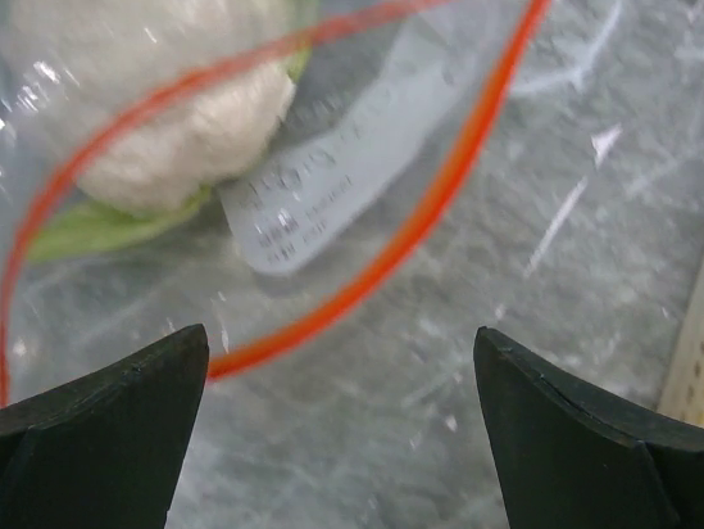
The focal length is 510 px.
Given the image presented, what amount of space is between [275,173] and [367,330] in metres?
0.08

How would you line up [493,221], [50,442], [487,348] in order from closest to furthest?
1. [50,442]
2. [487,348]
3. [493,221]

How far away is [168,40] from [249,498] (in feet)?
0.58

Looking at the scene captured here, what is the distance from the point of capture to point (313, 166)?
23.9cm

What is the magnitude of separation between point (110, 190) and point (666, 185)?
26.1 centimetres

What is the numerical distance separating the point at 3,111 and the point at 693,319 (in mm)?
335

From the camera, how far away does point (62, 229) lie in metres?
0.22

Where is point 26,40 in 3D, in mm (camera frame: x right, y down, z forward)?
(-109, -75, 170)

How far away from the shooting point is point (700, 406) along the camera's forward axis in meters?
0.21

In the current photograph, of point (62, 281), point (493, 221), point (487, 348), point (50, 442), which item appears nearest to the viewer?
point (50, 442)

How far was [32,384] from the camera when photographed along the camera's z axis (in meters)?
0.21

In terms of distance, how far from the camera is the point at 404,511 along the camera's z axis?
212 mm

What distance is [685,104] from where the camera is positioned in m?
0.27

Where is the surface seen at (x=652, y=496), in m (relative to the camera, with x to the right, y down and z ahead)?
(0.036, 0.028, 0.060)

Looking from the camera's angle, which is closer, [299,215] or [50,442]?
[50,442]

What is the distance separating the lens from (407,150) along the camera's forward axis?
0.25 metres

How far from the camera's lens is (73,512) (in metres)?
0.08

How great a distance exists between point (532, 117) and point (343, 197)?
0.11 metres

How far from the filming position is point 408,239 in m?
0.24

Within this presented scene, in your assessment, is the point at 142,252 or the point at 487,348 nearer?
the point at 487,348

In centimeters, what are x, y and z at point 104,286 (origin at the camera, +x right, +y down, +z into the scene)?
(-10.7, 1.0, 21.8)

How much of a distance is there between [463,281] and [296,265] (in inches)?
3.06

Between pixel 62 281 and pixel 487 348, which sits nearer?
pixel 487 348
